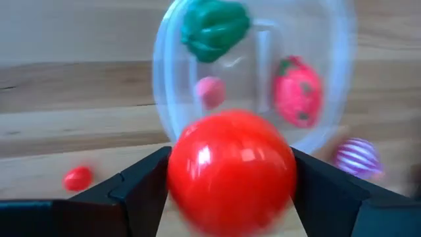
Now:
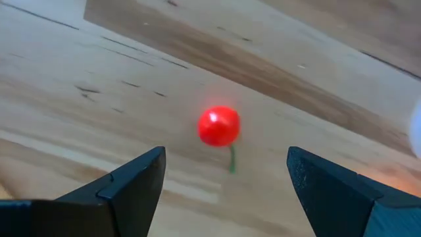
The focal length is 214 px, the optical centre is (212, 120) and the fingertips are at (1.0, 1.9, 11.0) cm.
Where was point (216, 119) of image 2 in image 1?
[74, 177]
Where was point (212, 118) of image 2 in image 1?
[70, 176]
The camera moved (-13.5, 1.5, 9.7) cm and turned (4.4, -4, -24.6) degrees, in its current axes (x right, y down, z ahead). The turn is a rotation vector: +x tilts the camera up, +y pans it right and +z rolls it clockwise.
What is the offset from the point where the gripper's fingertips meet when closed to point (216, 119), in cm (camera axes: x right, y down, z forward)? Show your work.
Same point in image 1: (74, 177)
Lens distortion: small
Corrected for the turn = (74, 177) rotated by (-4.4, 4, 24.6) degrees = (78, 133)
Shift in x = 78 - 216 = -138 px
Pixels from centre = 78 - 212 = -134 px
Depth = (focal length * move right - pixels from centre * move ahead) / shift = (214 * (-13.5) - (-134) * 9.7) / (-138) = (-2889 - (-1299.8)) / (-138) = -1589.2 / (-138) = 11.5 cm
Right of the camera = (x - centre x) * depth / focal length = (216 - 212) * 11.5 / 214 = 0.2 cm
Down from the camera = (y - centre y) * depth / focal length = (119 - 120) * 11.5 / 214 = -0.1 cm
Offset = (right, down, depth) - fingertips = (0.2, -0.1, 11.5) - (1.0, 1.9, 11.0) = (-0.8, -2.0, 0.5) cm
Would the fingertips close on that exact spot? maybe
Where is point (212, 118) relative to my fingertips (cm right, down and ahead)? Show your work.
Same point in image 1: (70, 176)
Lens distortion: small
Corrected for the turn = (70, 176) rotated by (-4.4, 4, 24.6) degrees = (76, 131)
Shift in x = 76 - 212 = -136 px
Pixels from centre = 76 - 212 = -136 px
Depth = (focal length * move right - pixels from centre * move ahead) / shift = (214 * (-13.5) - (-136) * 9.7) / (-136) = (-2889 - (-1319.2)) / (-136) = -1569.8 / (-136) = 11.5 cm
Right of the camera = (x - centre x) * depth / focal length = (212 - 212) * 11.5 / 214 = 0.0 cm
Down from the camera = (y - centre y) * depth / focal length = (118 - 120) * 11.5 / 214 = -0.1 cm
Offset = (right, down, depth) - fingertips = (0.0, -0.1, 11.5) - (1.0, 1.9, 11.0) = (-1.0, -2.0, 0.5) cm
Would the fingertips close on that exact spot? maybe
